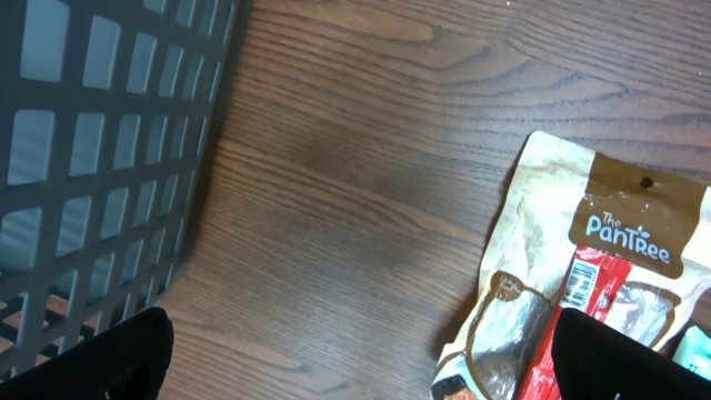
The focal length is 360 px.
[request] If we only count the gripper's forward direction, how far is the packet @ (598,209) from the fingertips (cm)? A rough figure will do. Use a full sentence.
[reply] The approach-axis offset between the TCP and the packet @ (598,209) is 13 cm.
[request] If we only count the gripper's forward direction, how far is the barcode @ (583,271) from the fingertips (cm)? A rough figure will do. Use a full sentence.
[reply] The approach-axis offset between the TCP and the barcode @ (583,271) is 11 cm.
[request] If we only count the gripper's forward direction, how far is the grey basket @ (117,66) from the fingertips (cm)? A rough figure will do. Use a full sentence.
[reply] The approach-axis offset between the TCP and the grey basket @ (117,66) is 8 cm.
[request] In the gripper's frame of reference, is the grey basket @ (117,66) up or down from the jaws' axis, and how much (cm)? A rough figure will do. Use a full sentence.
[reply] In the gripper's frame, the vertical correction needed to align with the grey basket @ (117,66) is 6 cm up.
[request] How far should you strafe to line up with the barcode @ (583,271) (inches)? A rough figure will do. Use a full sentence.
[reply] The left/right gap between the gripper fingers and the barcode @ (583,271) measures 6 in to the right.
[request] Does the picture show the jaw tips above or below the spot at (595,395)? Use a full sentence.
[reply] In the picture, the jaw tips are above the spot at (595,395).
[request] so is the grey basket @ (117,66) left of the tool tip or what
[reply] yes
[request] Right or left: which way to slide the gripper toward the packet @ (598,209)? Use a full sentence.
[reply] To reach the packet @ (598,209), the hand has to go right.
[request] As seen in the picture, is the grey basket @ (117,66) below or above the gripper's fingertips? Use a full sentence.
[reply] The grey basket @ (117,66) appears above the gripper's fingertips in the picture.
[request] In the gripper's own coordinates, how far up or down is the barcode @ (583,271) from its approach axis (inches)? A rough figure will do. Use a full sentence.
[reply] For the arm to point straight at the barcode @ (583,271), its up/down shift in the end effector's frame is 3 in down.
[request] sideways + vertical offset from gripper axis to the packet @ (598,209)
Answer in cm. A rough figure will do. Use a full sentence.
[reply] To center the packet @ (598,209) on the tool axis, the gripper moves 16 cm to the right and 3 cm down.
